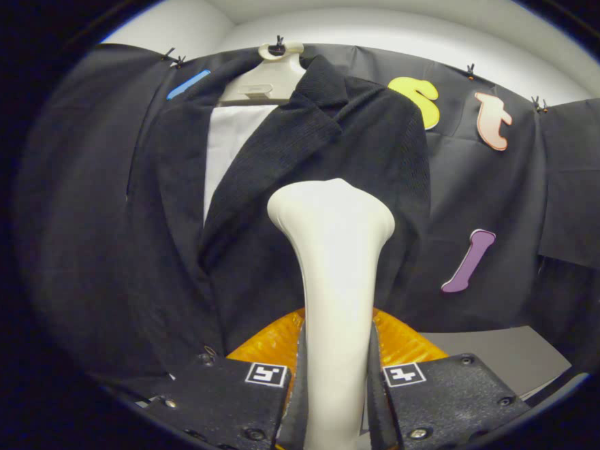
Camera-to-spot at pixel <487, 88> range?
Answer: 44.1 centimeters.
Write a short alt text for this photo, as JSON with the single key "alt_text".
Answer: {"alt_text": "A gripper holds a smooth cream-white object in front of a dark jacket hung against a black backdrop with colourful letters."}
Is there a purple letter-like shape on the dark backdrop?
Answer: Yes, there is.
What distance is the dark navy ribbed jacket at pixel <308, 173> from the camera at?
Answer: 20.4 centimeters.
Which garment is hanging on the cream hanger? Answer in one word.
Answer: Jacket
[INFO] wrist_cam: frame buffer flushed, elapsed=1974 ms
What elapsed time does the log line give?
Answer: 1974 ms
